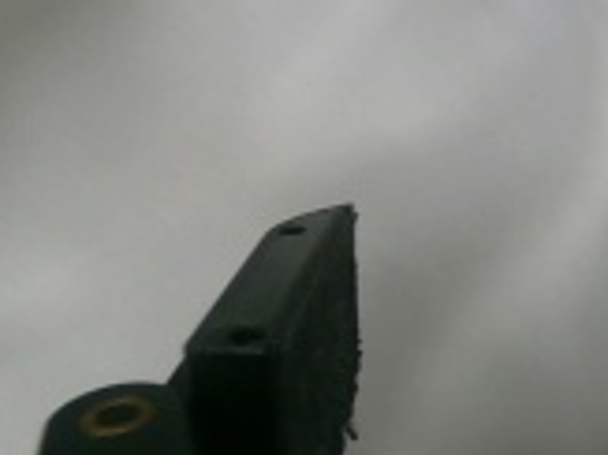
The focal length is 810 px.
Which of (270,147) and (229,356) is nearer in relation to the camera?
(229,356)

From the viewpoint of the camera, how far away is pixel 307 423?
8.0 centimetres

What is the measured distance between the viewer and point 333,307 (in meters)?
0.09

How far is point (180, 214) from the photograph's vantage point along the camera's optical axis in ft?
0.53

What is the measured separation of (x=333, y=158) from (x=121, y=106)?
0.05 m

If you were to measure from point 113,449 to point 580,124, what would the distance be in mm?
126

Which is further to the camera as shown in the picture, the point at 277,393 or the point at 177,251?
the point at 177,251

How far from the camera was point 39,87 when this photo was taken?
183 millimetres

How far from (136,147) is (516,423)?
3.64 inches

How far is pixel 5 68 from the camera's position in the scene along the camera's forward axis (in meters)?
0.19

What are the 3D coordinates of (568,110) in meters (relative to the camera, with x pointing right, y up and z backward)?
(0.056, 0.025, -0.166)

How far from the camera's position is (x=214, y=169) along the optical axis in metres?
0.17

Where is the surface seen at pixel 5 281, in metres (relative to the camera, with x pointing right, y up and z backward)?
(-0.052, -0.010, -0.157)

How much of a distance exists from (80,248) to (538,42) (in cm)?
10.5

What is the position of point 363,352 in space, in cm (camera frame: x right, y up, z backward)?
(1.1, -2.2, -14.3)

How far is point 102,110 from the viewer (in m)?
0.18

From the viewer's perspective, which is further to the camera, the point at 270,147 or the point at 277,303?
the point at 270,147

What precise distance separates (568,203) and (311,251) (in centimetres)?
8.1

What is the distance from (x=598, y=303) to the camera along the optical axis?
0.462 ft

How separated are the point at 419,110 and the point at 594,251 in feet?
0.16

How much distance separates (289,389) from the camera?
0.07m
